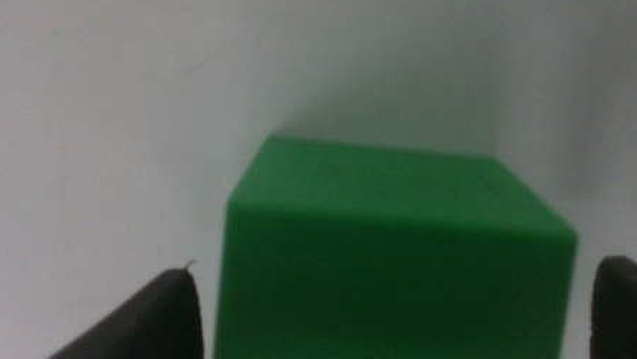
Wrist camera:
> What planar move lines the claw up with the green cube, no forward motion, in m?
left 0.002, then up 0.016
